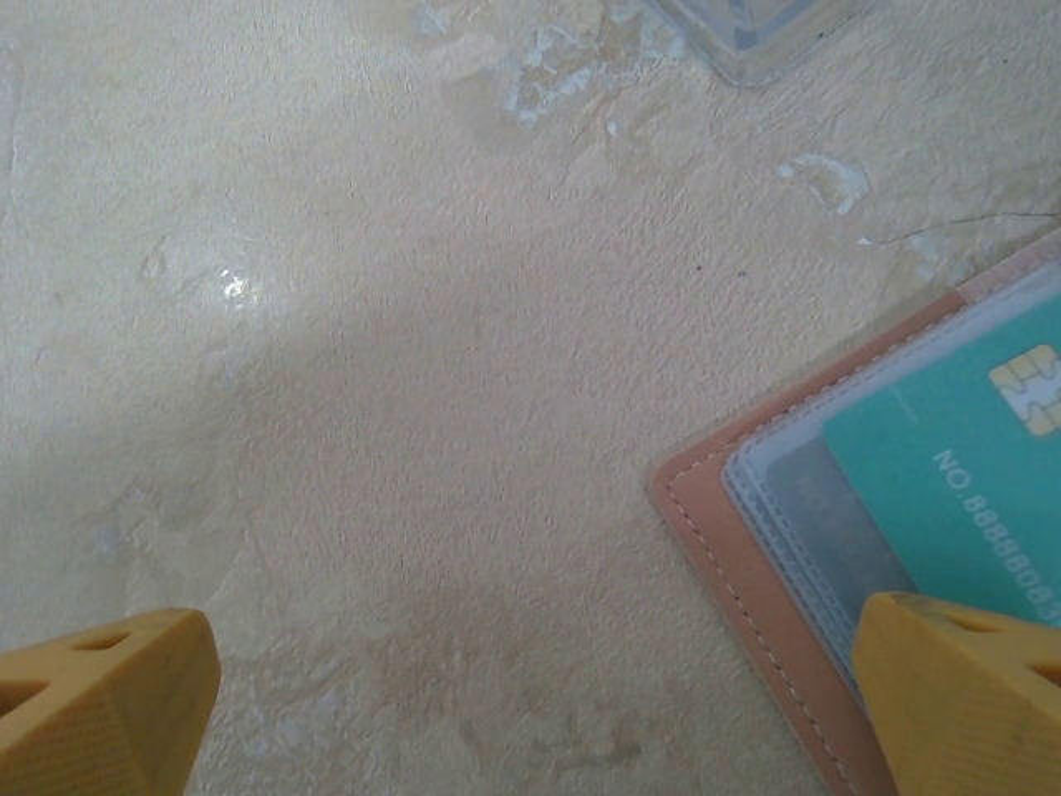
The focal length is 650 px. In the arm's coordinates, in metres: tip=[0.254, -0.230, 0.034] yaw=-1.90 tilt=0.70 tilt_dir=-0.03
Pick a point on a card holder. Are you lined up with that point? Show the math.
Card holder: at (789, 556)
Where the gripper would land if it went straight down: (556, 612)
Offset right in the picture ≈ 0.039 m
Offset up in the picture ≈ 0.010 m
Picture right, in the arm's axes = (cos(yaw), sin(yaw)) = (cos(-1.90), sin(-1.90)) = (-0.323, -0.946)
Picture up, in the arm's axes = (-sin(yaw), cos(yaw)) = (0.946, -0.323)
Move = offset right × picture right + offset up × picture up = 0.039 × (-0.323, -0.946) + 0.010 × (0.946, -0.323) = (-0.003, -0.040) m
Goal = tip + move = (0.254, -0.230) + (-0.003, -0.040) = (0.251, -0.270) m
Length of the move = √((-0.003)² + (-0.040)²) = 0.040 m
Lined up (within 0.02 m)? 0.040 ≥ 0.02, so no
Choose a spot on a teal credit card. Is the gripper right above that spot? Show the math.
Teal credit card: at (949, 455)
Where the gripper would land if it went straight down: (556, 612)
Offset right in the picture ≈ 0.061 m
Offset up in the picture ≈ 0.025 m
Picture right, in the arm's axes = (cos(yaw), sin(yaw)) = (cos(-1.90), sin(-1.90)) = (-0.323, -0.946)
Picture up, in the arm's axes = (-sin(yaw), cos(yaw)) = (0.946, -0.323)
Move = offset right × picture right + offset up × picture up = 0.061 × (-0.323, -0.946) + 0.025 × (0.946, -0.323) = (0.004, -0.066) m
Goal = tip + move = (0.254, -0.230) + (0.004, -0.066) = (0.258, -0.296) m
Length of the move = √(0.004² + (-0.066)²) = 0.066 m
Lined up (within 0.02 m)? 0.066 ≥ 0.02, so no
